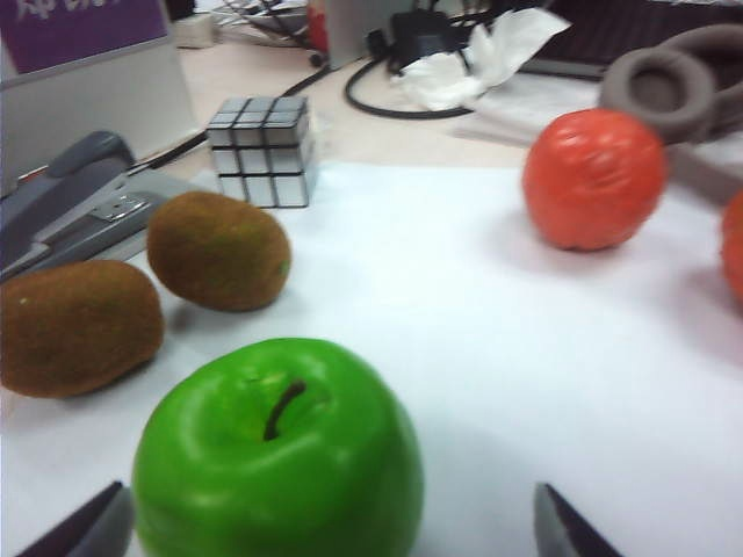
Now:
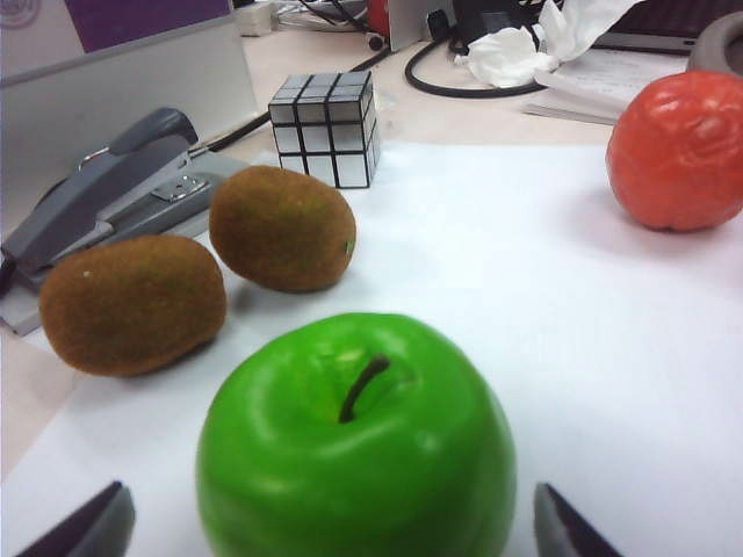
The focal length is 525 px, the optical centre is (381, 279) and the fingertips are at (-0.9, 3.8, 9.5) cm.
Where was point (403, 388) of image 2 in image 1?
[319, 408]
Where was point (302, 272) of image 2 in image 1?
[239, 292]
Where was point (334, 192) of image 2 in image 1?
[269, 216]
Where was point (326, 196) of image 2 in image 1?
[261, 222]
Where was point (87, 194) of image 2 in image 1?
[23, 217]
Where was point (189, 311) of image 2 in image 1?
[127, 334]
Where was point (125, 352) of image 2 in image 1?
[64, 374]
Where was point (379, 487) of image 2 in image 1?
[294, 497]
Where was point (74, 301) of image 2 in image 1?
[11, 328]
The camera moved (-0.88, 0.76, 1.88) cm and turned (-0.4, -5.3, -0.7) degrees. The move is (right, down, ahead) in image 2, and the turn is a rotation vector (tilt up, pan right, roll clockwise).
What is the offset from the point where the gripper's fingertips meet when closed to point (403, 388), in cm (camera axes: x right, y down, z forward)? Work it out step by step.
Same point in image 1: (319, 408)
Lens distortion: small
With the camera's turn undone = (319, 408) rotated by (0.4, 5.3, 0.7) degrees = (366, 403)
Disparity in x = 366 − 403 = -37 px
Pixels from centre = 366 − 381 = -15 px
Depth = (focal length × move right − pixels from centre × move ahead) / disparity = (525 × (-0.88) − (-15) × 1.88) / (-37) = (-462 − (-28.2)) / (-37) = -433.8 / (-37) = 11.7 cm
Right of the camera = (x − centre x) × depth / focal length = (403 − 381) × 11.7 / 525 = 0.5 cm
Down from the camera = (y − centre y) × depth / focal length = (388 − 279) × 11.7 / 525 = 2.4 cm
Offset = (right, down, depth) − fingertips = (0.5, 2.4, 11.7) − (-0.9, 3.8, 9.5) = (1.4, -1.4, 2.2) cm
Is that point where the fingertips would close? no
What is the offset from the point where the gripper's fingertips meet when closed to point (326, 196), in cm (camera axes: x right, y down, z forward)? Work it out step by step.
Same point in image 1: (261, 222)
Lens distortion: small
With the camera's turn undone = (261, 222) rotated by (0.4, 5.3, 0.7) degrees = (312, 218)
Disparity in y = 218 − 196 = 22 px
Pixels from centre = 218 − 279 = -61 px
Depth = (focal length × move down − pixels from centre × move ahead) / disparity = (525 × 0.76 − (-61) × 1.88) / 22 = (399 − (-114.68)) / 22 = 513.68 / 22 = 23.3 cm
Right of the camera = (x − centre x) × depth / focal length = (326 − 381) × 23.3 / 525 = -2.4 cm
Down from the camera = (y − centre y) × depth / focal length = (196 − 279) × 23.3 / 525 = -3.7 cm
Offset = (right, down, depth) − fingertips = (-2.4, -3.7, 23.3) − (-0.9, 3.8, 9.5) = (-1.5, -7.5, 13.8) cm
Is that point where the fingertips would close? no
